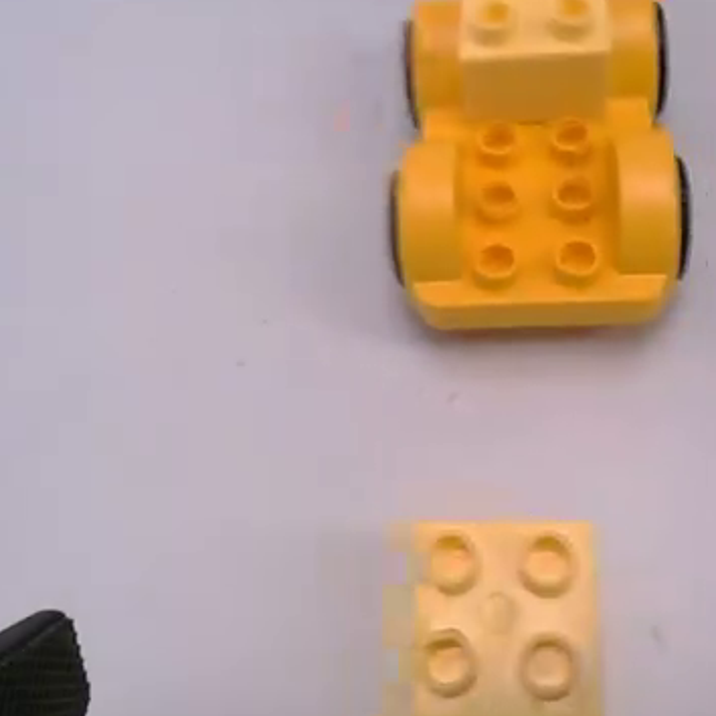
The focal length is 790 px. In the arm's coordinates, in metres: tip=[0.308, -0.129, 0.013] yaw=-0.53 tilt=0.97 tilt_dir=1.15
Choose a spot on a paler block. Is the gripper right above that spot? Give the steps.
Paler block: pixel (534, 65)
Where the gripper would land: (503, 686)
Error right in the image ~ 0.012 m
Error up in the image ~ 0.117 m
Image right, in the arm's axes = (cos(yaw), sin(yaw)) = (cos(-0.53), sin(-0.53)) = (0.863, -0.506)
Image up, in the arm's axes = (-sin(yaw), cos(yaw)) = (0.506, 0.863)
Move = error right * image right + error up * image up = 0.012 * (0.863, -0.506) + 0.117 * (0.506, 0.863) = (0.070, 0.095) m
New position = tip + move = (0.308, -0.129) + (0.070, 0.095) = (0.378, -0.034) m
Length of the move = sqrt(0.070**2 + 0.095**2) = 0.118 m
Lined up (within 0.02 m)? 0.118 >= 0.02, so no
